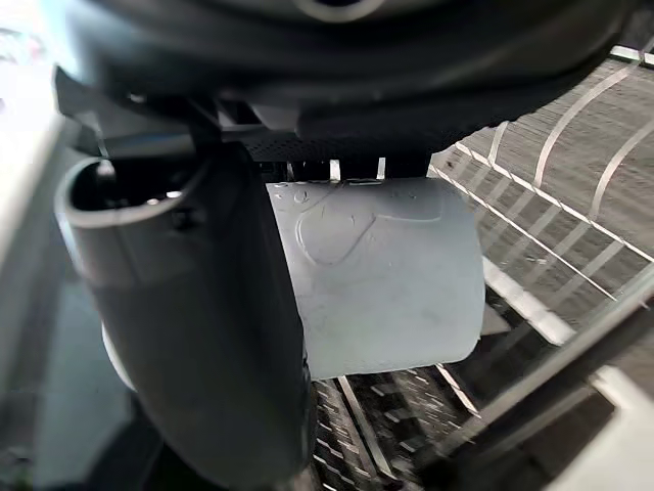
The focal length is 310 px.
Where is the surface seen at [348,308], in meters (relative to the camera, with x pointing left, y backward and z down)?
(-0.005, -0.089, 0.017)

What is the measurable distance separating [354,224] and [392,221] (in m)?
0.012

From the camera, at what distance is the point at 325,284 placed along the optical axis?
0.089 meters

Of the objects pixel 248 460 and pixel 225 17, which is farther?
pixel 248 460

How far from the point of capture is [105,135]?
0.049 metres

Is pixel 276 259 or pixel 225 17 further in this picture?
pixel 276 259

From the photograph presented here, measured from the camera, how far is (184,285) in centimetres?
4.9

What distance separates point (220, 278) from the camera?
0.052 meters

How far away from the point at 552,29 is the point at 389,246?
59mm

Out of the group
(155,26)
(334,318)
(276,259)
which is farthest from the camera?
(334,318)

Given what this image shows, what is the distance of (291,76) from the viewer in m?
0.046

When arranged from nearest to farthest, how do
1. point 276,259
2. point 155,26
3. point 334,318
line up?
point 155,26
point 276,259
point 334,318

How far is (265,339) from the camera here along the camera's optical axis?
6.1 cm

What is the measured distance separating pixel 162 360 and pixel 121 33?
4.9 cm

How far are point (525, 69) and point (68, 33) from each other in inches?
2.57

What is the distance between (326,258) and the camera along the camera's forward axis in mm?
90

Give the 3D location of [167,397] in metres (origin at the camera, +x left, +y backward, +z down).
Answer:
(0.030, -0.057, 0.027)

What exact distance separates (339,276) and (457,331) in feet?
0.128

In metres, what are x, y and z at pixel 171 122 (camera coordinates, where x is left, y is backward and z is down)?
(0.026, -0.051, -0.021)

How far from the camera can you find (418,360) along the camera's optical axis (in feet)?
0.304

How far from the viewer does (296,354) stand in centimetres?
7.2

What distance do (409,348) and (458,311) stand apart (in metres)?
0.018

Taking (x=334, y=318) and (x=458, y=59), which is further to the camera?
(x=334, y=318)
